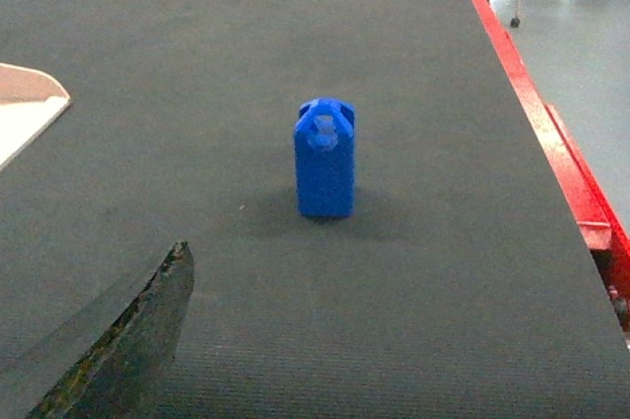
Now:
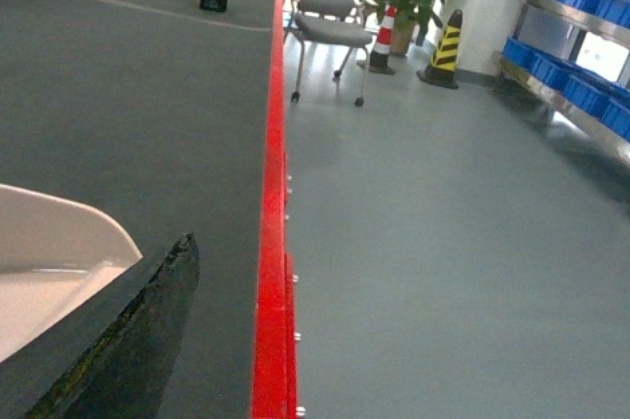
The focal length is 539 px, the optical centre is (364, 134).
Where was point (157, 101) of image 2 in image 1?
[370, 4]
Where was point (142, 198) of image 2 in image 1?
[396, 73]
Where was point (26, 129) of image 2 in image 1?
[276, 34]
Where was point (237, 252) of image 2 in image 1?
[501, 105]
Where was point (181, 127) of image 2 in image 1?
[401, 21]
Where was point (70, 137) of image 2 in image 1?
[313, 36]
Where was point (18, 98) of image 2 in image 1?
[258, 14]
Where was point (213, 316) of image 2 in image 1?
[505, 150]
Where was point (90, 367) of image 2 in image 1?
on the gripper
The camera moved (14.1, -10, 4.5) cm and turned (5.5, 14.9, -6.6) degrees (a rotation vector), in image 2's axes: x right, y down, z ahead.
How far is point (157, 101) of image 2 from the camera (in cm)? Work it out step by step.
Match in image 1: (370, 4)
Lens distortion: small
Without the rotation = (370, 4) rotated by (-5.5, -14.9, 6.6) degrees = (241, 48)
Disparity in x = 241 − 157 = 84 px
Pixels from centre = 241 − 364 = -123 px
Depth = (focal length × move right − pixels from centre × move ahead) / disparity = (539 × 14.1 − (-123) × 4.5) / 84 = (7599.9 − (-553.5)) / 84 = 8153.4 / 84 = 97.1 cm
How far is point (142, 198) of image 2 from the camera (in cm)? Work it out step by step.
Match in image 1: (396, 73)
Lens distortion: small
Without the rotation = (396, 73) rotated by (-5.5, -14.9, 6.6) degrees = (259, 121)
Disparity in x = 259 − 142 = 117 px
Pixels from centre = 259 − 364 = -105 px
Depth = (focal length × move right − pixels from centre × move ahead) / disparity = (539 × 14.1 − (-105) × 4.5) / 117 = (7599.9 − (-472.5)) / 117 = 8072.4 / 117 = 69.0 cm
